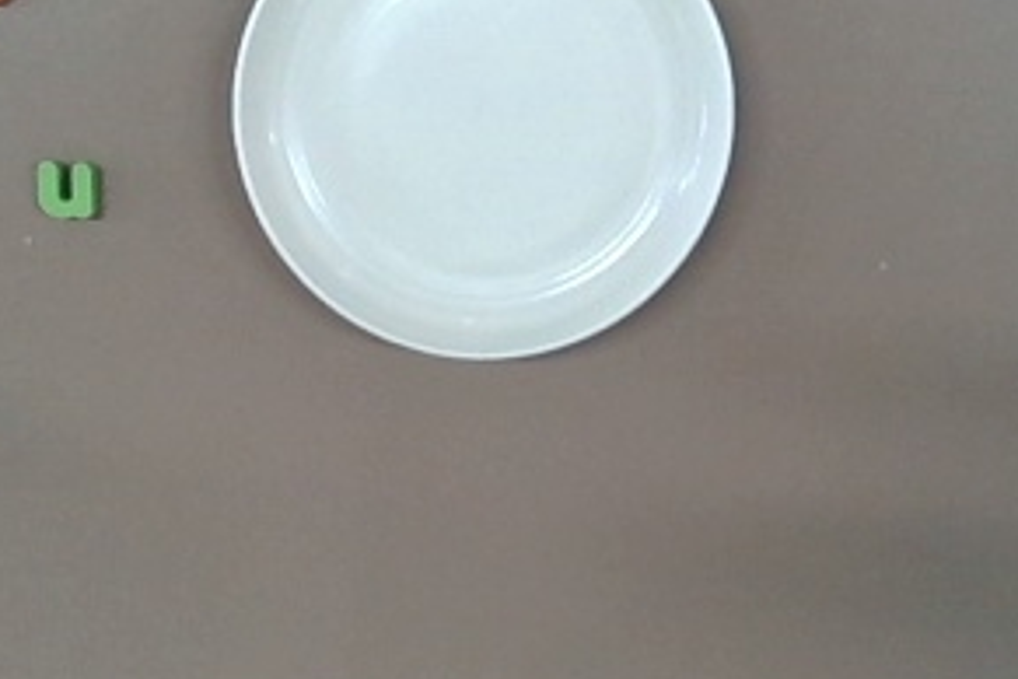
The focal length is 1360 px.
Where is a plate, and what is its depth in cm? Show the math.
Pixel: (484, 96)
Edges: (236, 110), (732, 110)
Size in the image = 732 − 236 = 496 px
Physical size ≈ 19.8 cm
Distance = focal length × physical size ÷ size in the image = 1360 × 19.8 ÷ 496 = 54.3 cm
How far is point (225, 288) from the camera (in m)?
0.58
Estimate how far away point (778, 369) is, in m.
0.58
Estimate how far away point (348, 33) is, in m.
0.55
